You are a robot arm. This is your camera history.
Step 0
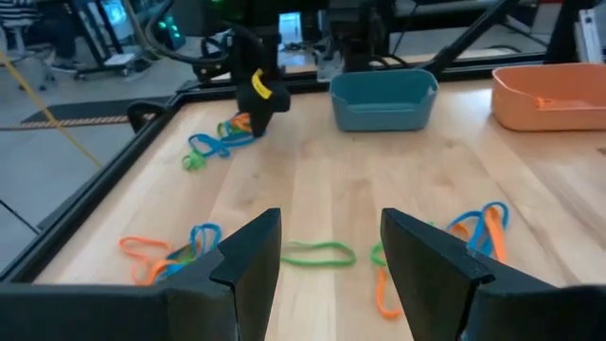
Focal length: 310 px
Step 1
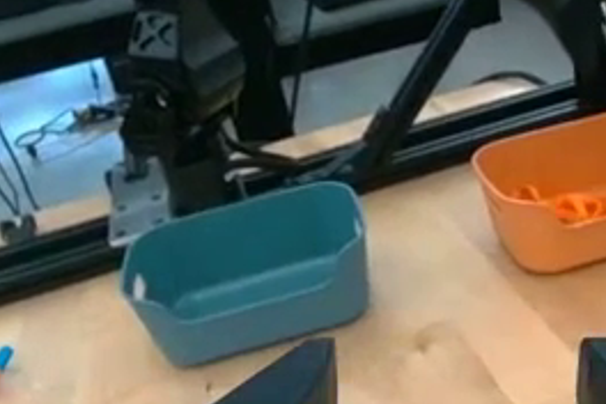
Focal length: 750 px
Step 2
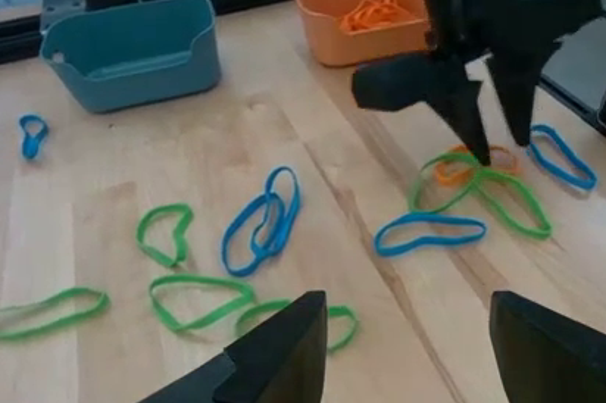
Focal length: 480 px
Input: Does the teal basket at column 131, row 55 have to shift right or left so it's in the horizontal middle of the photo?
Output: right
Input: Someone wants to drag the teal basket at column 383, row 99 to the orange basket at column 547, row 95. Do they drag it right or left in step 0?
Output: right
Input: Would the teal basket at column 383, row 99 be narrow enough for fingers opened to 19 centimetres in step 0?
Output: yep
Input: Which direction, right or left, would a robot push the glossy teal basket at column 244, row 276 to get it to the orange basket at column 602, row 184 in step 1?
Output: right
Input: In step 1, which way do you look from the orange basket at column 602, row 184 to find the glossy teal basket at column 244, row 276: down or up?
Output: down
